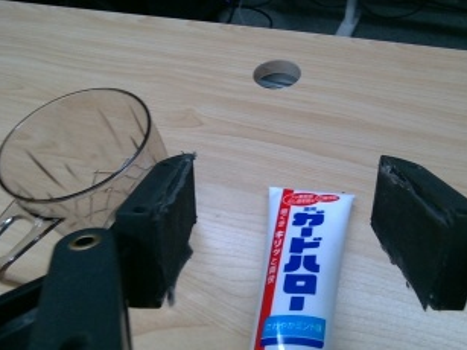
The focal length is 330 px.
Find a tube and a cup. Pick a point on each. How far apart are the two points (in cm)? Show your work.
Tube: pixel (301, 271), depth ≈ 18.3 cm
Cup: pixel (70, 168), depth ≈ 21.0 cm
Offset in the image plane ≈ 15.5 cm
Depth offset = 21.0 - 18.3 = 2.7 cm
Distance = √(offset in the image plane² + depth offset²) = √(15.5² + 2.7²) = 15.7 cm
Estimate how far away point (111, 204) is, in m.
0.16
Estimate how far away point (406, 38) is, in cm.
144.6
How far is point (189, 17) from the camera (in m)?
1.51
